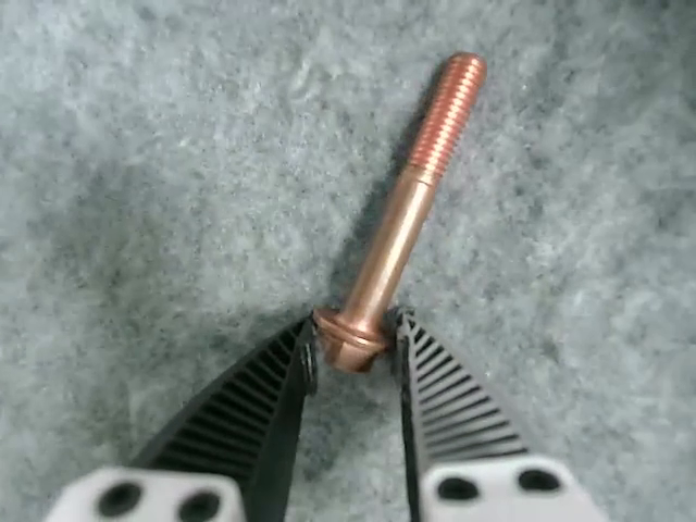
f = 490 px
How far back from the lens is pixel <398, 266>? Use a full sentence. -> The camera's distance to pixel <398, 266> comes out to 11.7cm.
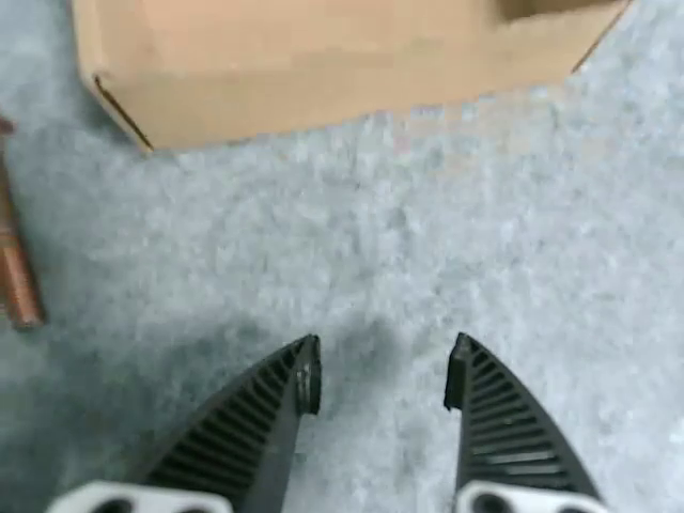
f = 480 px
How far back from the lens is pixel <391, 454>? Use a full sentence. -> The camera's distance to pixel <391, 454> comes out to 14.0cm.
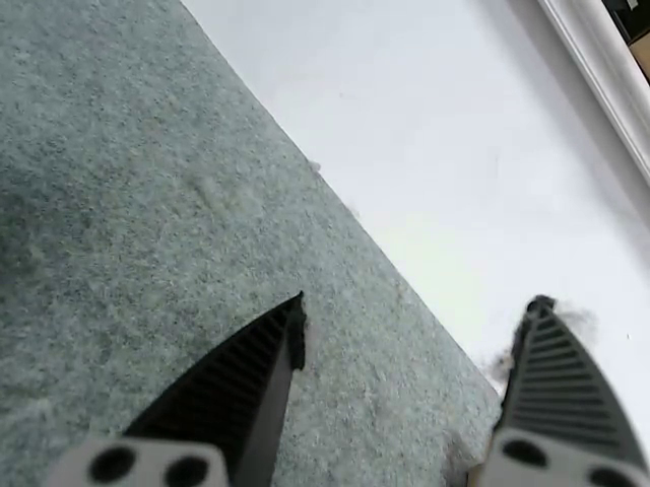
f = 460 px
How far back from the lens is pixel <138, 158>? Use a full sentence. -> The camera's distance to pixel <138, 158> comes out to 27.5cm.
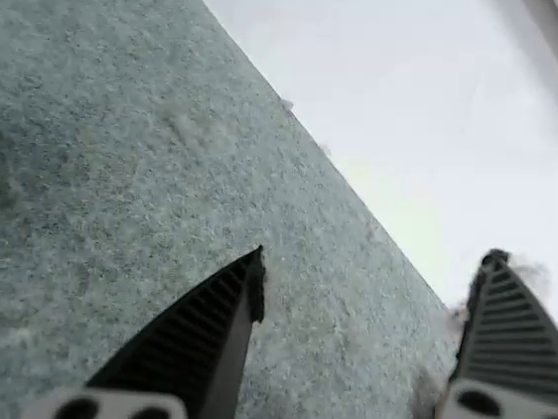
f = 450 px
How far back from the lens is pixel <167, 380>? Use a full sentence. -> The camera's distance to pixel <167, 380> comes out to 8.6cm.
